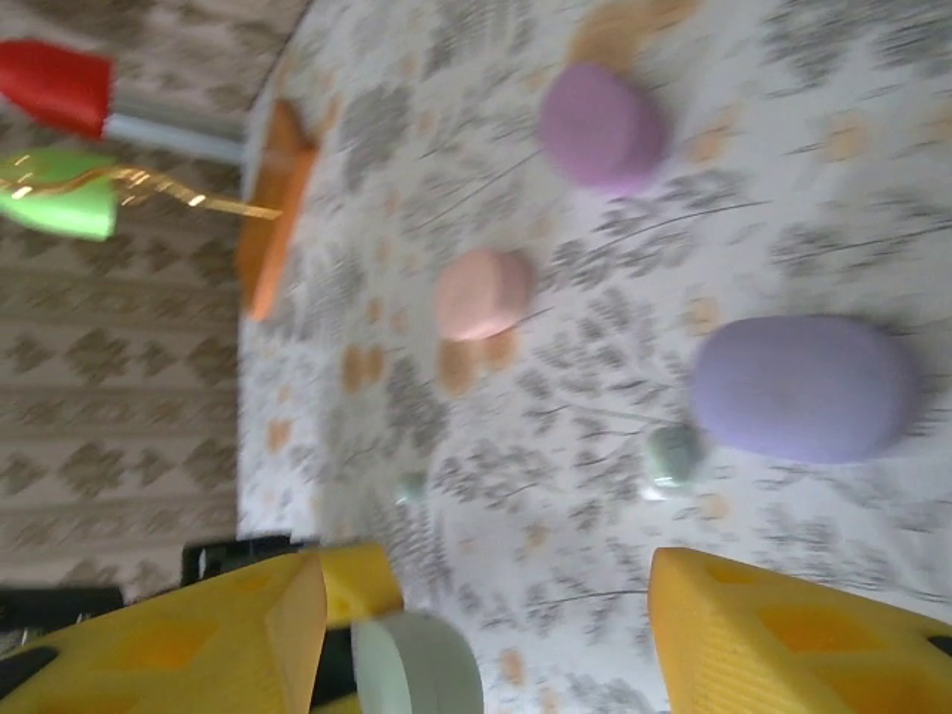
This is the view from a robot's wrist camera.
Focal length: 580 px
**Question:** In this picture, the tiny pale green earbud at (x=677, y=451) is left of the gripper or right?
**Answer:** To line up with the tiny pale green earbud at (x=677, y=451), the gripper must shift right.

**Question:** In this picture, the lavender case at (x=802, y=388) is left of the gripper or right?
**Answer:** To line up with the lavender case at (x=802, y=388), the gripper must shift right.

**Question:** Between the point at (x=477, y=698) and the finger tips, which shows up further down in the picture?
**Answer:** The point at (x=477, y=698) is further down in the picture.

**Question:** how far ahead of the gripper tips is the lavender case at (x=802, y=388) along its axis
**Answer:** Along where the gripper points, the separation between its tips and the lavender case at (x=802, y=388) is 6.5 cm.

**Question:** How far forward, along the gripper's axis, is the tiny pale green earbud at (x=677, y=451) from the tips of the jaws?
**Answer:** The remaining forward travel before the fingers are even with the tiny pale green earbud at (x=677, y=451) is 10.1 cm.

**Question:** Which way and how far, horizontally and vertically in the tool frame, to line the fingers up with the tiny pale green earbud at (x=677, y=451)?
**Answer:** The in-plane displacement from the gripper axis to the tiny pale green earbud at (x=677, y=451) amounts to 6.9 cm right and 4.5 cm down.

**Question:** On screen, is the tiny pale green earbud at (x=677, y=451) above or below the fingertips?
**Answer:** In the photo, the tiny pale green earbud at (x=677, y=451) is above the fingertips.

